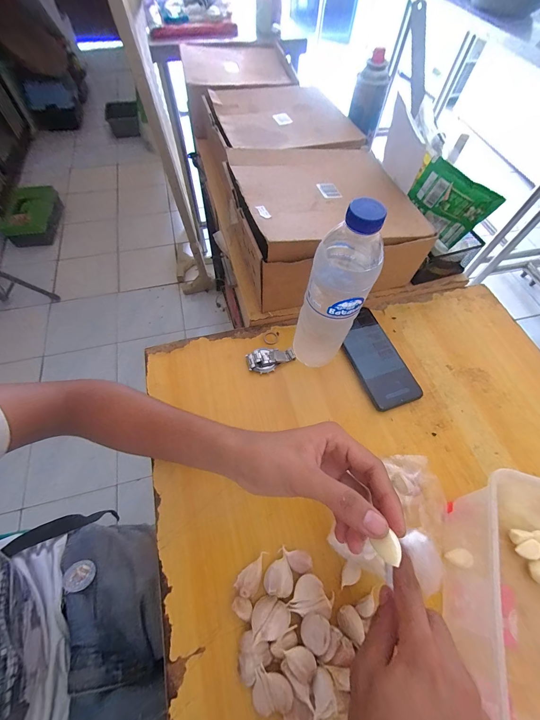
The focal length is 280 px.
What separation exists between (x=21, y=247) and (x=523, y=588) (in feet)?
6.83

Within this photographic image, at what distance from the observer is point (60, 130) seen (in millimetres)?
1973

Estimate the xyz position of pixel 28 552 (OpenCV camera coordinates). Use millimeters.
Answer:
(-338, 269, 396)

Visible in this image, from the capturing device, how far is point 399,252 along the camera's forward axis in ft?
1.31

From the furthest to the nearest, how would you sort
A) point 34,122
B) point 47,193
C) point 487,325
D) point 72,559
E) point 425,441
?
point 34,122, point 47,193, point 487,325, point 72,559, point 425,441

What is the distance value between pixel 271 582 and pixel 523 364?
45.7 cm

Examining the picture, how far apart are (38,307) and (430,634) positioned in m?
1.72

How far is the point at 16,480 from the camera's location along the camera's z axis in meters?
0.95

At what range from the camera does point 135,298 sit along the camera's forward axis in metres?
1.37

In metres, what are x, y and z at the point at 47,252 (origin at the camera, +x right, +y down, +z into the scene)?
(-1.136, -0.549, 1.446)

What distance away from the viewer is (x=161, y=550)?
29.6 cm

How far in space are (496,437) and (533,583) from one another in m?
0.16

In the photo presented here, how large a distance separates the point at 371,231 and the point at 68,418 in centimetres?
37.3

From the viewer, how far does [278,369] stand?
1.335 feet

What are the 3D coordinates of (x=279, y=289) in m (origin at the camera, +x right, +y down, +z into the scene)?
(0.013, -0.100, 0.399)

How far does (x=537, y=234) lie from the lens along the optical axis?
1.69 meters

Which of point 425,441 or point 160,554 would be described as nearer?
point 160,554

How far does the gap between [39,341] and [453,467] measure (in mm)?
1764

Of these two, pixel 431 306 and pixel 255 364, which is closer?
pixel 255 364

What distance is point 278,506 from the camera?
31.9cm

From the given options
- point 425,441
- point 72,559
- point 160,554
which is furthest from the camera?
point 72,559

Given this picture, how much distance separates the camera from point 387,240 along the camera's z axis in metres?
0.38

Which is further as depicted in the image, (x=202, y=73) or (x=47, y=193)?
(x=47, y=193)
